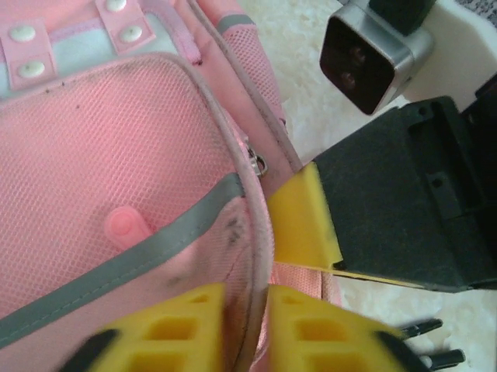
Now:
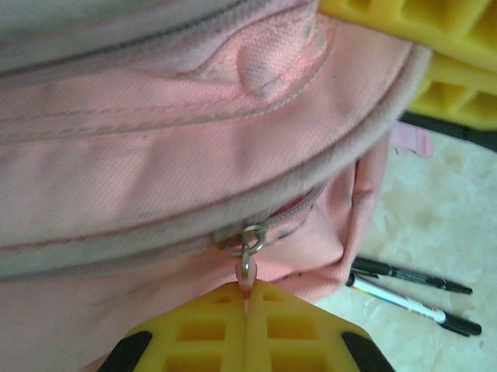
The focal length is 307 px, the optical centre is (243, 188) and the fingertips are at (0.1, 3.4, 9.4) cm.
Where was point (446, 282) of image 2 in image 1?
[418, 327]
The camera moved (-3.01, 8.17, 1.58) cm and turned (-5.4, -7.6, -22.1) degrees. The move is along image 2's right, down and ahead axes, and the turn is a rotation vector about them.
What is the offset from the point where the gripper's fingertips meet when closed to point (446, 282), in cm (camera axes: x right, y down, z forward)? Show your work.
In image 1: (418, 327)
Lens distortion: small
Corrected for the turn = (418, 327) rotated by (5.4, 7.6, 22.1) degrees = (401, 367)
Parallax in y = 367 - 282 = 85 px
Pixels from centre = 367 - 188 = 179 px
Depth = (focal length · move down - pixels from centre · move ahead) / parallax = (307 · 8.17 - 179 · 1.58) / 85 = (2508.19 - 282.82) / 85 = 2225.37 / 85 = 26.2 cm
Right of the camera ≈ 17.6 cm
Down from the camera ≈ 8.2 cm
Offset = (right, down, depth) - fingertips = (17.6, 8.2, 26.2) - (0.1, 3.4, 9.4) = (17.5, 4.8, 16.8) cm
Between the fingers? no
